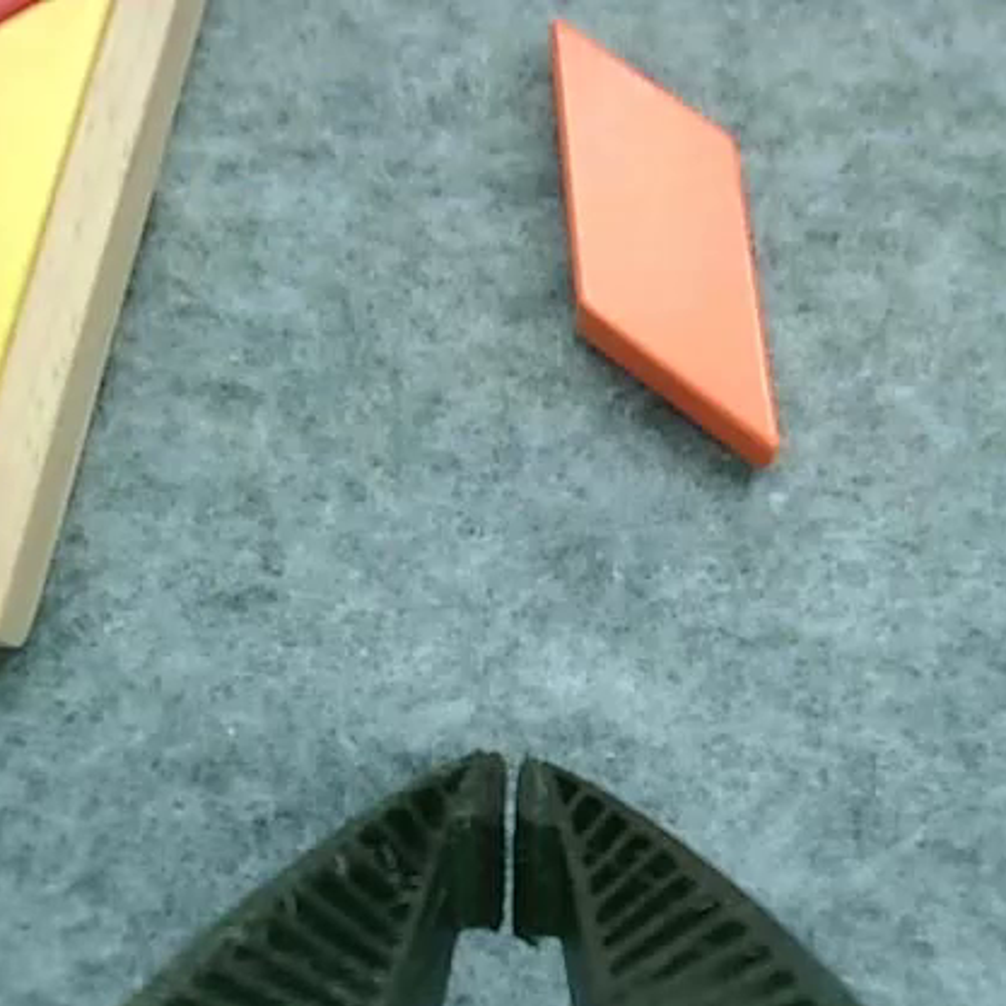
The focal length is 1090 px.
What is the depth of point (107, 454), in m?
0.157
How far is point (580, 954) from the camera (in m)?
0.099
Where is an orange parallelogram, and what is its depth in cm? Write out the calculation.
Position in the image: (669, 302)
Opposite edges: (572, 256), (749, 231)
Size in pixels = sqrt((749 - 572)^2 + (256 - 231)^2) = 179 px
True size: about 2.5 cm
Depth = focal length * true size / size in pixels = 1090 * 2.5 / 179 = 15.2 cm
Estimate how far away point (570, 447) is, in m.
0.156
